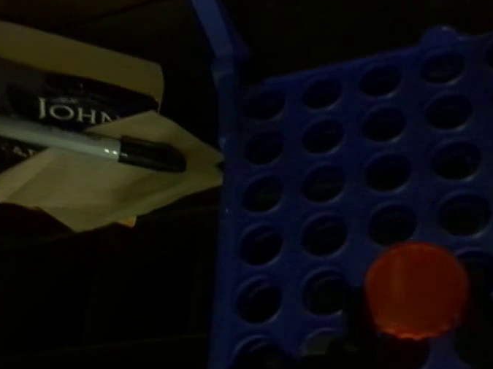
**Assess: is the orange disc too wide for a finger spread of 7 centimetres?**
no

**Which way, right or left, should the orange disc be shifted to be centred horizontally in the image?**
left

